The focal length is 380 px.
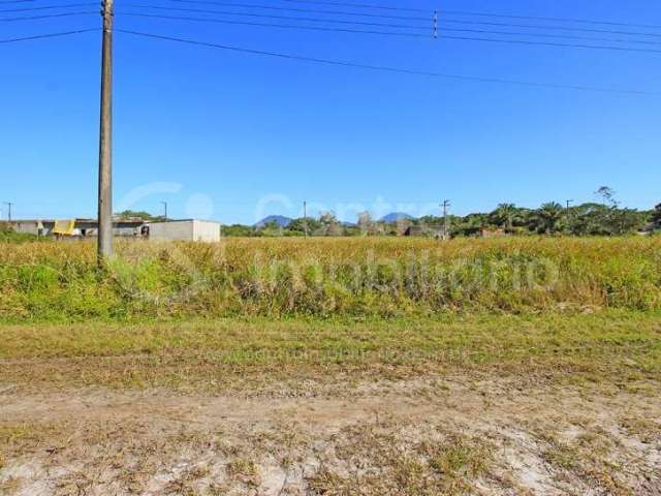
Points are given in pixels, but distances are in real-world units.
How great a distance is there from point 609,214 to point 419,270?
63037 millimetres

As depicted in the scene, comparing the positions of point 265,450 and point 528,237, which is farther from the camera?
point 528,237

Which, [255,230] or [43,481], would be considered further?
[255,230]

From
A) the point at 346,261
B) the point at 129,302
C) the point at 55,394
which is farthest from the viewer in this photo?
the point at 346,261

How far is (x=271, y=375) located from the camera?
4.00m

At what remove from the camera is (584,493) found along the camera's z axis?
2146 millimetres

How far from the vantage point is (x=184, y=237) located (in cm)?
3494

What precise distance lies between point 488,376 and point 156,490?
10.6 ft

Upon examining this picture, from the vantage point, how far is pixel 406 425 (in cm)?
292

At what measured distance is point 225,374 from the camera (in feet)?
13.2

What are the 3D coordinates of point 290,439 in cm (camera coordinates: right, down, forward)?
(-29, 138, 271)

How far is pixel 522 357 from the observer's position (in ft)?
15.2

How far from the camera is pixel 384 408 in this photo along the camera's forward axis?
323cm

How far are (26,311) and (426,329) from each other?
23.8 ft

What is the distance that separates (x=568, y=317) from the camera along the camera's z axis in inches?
272

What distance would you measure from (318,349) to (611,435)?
3128 mm

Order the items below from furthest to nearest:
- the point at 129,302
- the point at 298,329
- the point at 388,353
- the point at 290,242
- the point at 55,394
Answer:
the point at 290,242 → the point at 129,302 → the point at 298,329 → the point at 388,353 → the point at 55,394

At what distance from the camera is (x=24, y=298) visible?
743cm

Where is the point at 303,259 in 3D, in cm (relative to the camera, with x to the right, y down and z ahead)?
(-65, 28, 893)

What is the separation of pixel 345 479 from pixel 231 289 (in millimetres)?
6035

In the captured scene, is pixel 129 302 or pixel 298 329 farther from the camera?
pixel 129 302

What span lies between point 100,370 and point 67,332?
2.16 m

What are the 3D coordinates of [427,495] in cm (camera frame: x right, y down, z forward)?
(54, 138, 210)
